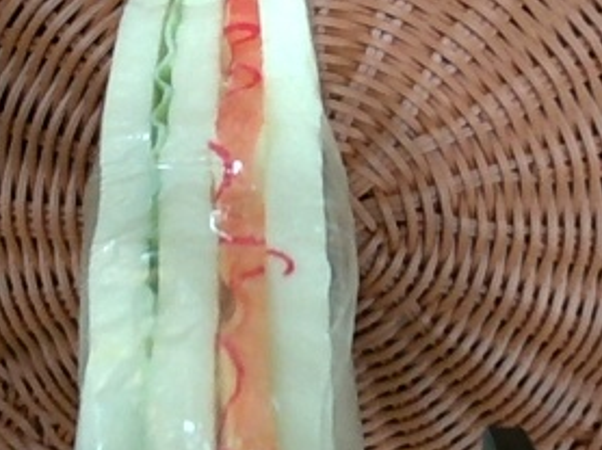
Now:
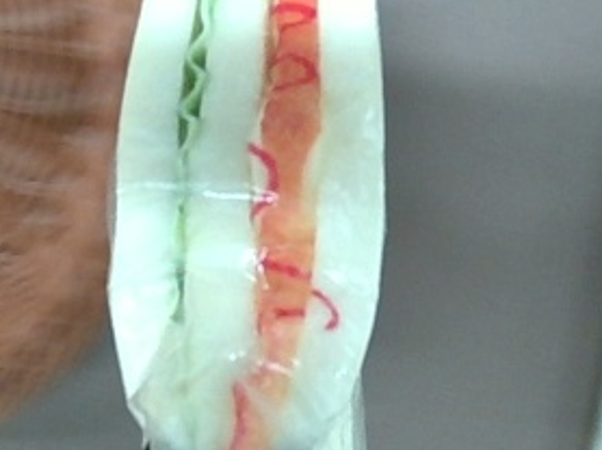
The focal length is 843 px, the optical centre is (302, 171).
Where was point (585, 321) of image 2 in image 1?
out of view
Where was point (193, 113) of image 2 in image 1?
moved
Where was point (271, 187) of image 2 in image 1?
moved
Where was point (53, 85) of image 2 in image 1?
[578, 398]
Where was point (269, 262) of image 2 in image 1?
moved
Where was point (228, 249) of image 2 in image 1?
moved
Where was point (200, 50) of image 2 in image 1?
moved
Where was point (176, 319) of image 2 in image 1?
moved
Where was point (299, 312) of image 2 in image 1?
moved
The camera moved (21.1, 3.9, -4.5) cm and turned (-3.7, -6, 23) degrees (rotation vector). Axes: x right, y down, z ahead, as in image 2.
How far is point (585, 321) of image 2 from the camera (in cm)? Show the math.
Match in image 1: out of view, so can't triangulate
Estimated depth ≈ 32.0 cm
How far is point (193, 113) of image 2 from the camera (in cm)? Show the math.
Match in image 1: it moved, so can't triangulate
Estimated depth ≈ 14.5 cm
